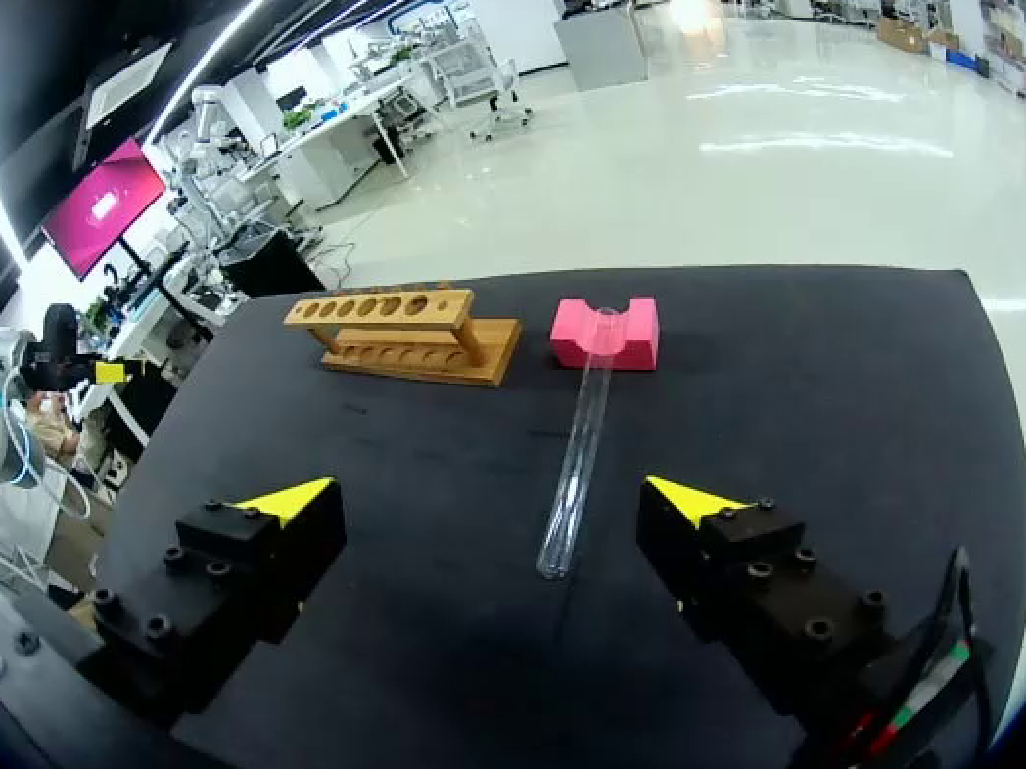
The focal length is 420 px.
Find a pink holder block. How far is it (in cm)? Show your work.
Pixel: (572, 335)
Edges: (551, 334), (658, 334)
Size in the image = 658 − 551 = 107 px
Physical size ≈ 8.2 cm
Depth = focal length × physical size ÷ size in the image = 420 × 8.2 ÷ 107 = 32.2 cm
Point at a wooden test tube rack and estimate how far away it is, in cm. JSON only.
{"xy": [472, 349], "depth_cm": 35.3}
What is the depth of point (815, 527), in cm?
18.1
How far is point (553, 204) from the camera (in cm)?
210.6
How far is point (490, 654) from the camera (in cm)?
20.7
